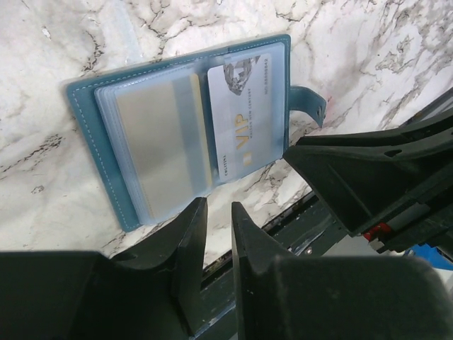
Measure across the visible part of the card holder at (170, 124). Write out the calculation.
Actual size ≈ 9.8 cm
Opposite edges: (176, 58), (208, 192)
Size in pixels = √((208 − 176)² + (192 − 58)²) = 138 px
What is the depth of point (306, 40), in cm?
22.5
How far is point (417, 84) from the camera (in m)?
0.389
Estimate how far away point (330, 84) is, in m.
0.269
